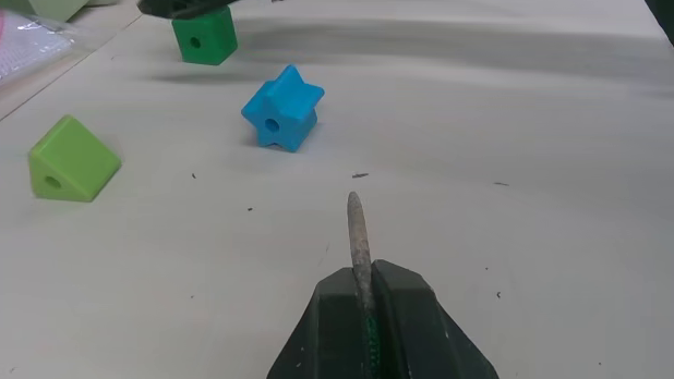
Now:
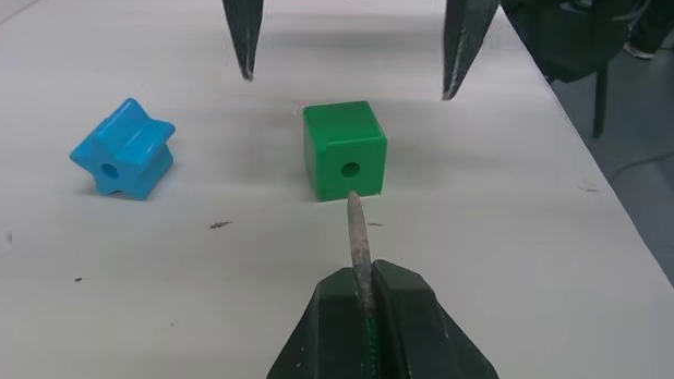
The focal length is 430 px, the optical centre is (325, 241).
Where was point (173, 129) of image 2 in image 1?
[323, 92]
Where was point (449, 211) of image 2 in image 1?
[570, 177]
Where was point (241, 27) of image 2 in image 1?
moved
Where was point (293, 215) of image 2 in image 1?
[424, 171]
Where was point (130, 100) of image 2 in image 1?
[290, 67]
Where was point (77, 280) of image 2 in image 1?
[248, 210]
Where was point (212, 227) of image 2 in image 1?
[353, 176]
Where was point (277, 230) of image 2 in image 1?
[410, 183]
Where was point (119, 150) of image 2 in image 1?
[282, 108]
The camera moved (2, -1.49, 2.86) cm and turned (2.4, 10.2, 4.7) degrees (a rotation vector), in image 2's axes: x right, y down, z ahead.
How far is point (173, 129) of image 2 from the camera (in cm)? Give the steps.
In image 1: (323, 92)
Lens distortion: small
With the camera's turn undone = (323, 92) rotated by (-2.4, -10.2, -4.7) degrees = (235, 113)
Parallax in x = 235 - 173 = 62 px
Pixels from centre = 235 - 325 = -90 px
Depth = (focal length * move right - pixels from centre * move ahead) / parallax = (430 * 2 - (-90) * 2.86) / 62 = (860 - (-257.4)) / 62 = 1117.4 / 62 = 18.0 cm
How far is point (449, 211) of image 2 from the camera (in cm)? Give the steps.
In image 1: (570, 177)
Lens distortion: small
With the camera's turn undone = (570, 177) rotated by (-2.4, -10.2, -4.7) degrees = (471, 184)
Parallax in y = 184 - 211 = -27 px
Pixels from centre = 184 - 241 = -57 px
Depth = (focal length * move down - pixels from centre * move ahead) / parallax = (430 * (-1.49) - (-57) * 2.86) / (-27) = (-640.7 - (-163.02)) / (-27) = -477.68 / (-27) = 17.7 cm
